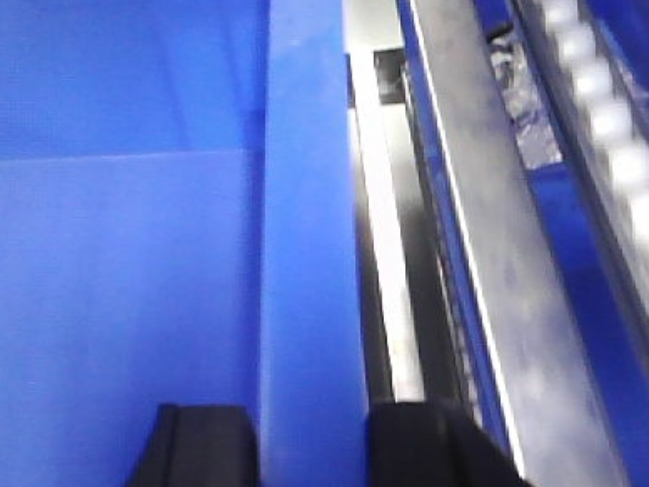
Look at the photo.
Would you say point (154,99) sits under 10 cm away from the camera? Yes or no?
no
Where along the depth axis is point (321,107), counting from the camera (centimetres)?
16.6
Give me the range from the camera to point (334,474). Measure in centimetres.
10.5
